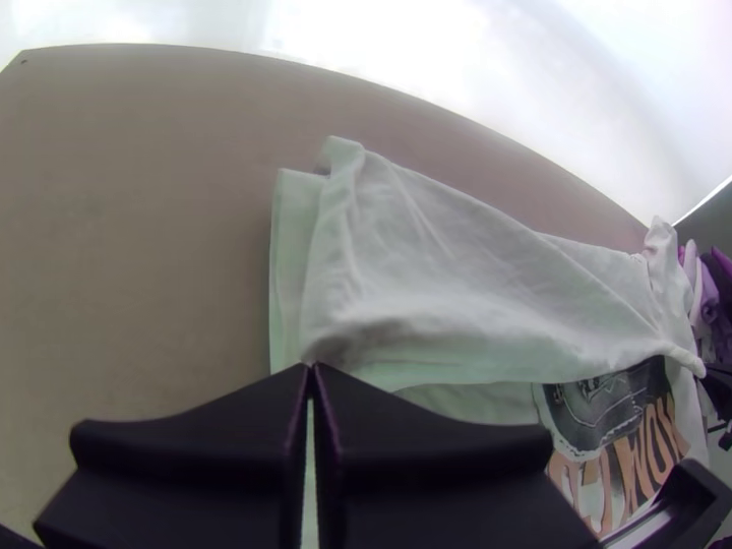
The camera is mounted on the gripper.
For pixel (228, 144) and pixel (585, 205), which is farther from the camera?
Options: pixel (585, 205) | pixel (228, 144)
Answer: pixel (585, 205)
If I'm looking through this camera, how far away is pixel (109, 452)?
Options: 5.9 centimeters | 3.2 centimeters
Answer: 3.2 centimeters
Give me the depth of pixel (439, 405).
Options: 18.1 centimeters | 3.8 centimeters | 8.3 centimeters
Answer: 18.1 centimeters
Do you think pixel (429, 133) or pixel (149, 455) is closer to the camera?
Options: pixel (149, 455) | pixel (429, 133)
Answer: pixel (149, 455)
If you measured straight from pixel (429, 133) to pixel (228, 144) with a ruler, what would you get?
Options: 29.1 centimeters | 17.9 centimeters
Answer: 17.9 centimeters
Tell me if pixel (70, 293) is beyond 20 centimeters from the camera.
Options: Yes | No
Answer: No
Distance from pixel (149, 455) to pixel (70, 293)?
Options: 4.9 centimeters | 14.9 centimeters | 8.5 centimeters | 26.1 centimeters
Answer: 14.9 centimeters
